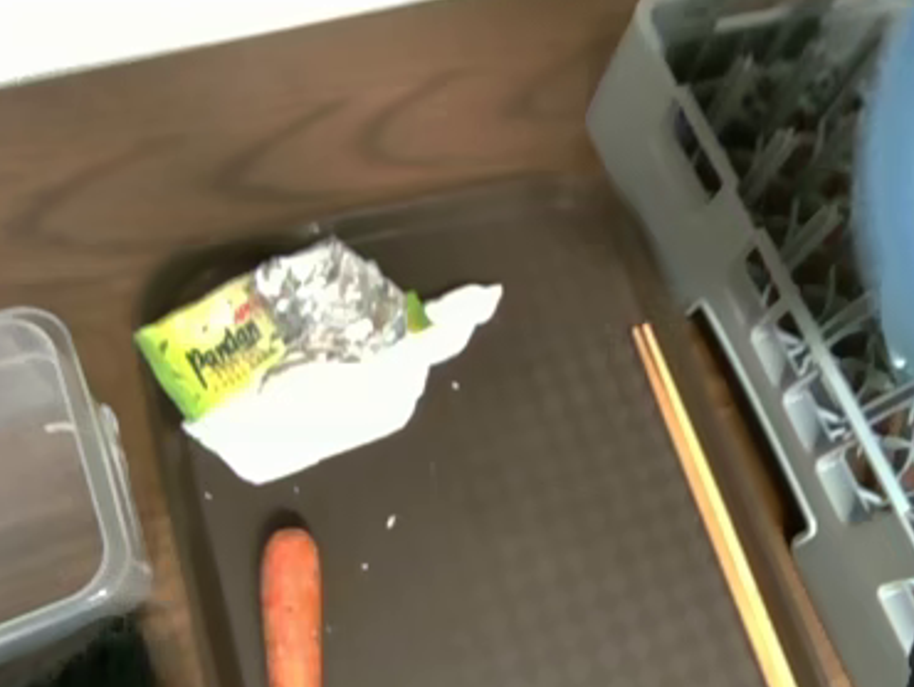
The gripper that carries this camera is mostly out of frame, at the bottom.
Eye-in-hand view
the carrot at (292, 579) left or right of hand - Left
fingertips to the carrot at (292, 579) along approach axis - 230 millimeters
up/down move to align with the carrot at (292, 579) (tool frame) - 185 millimeters down
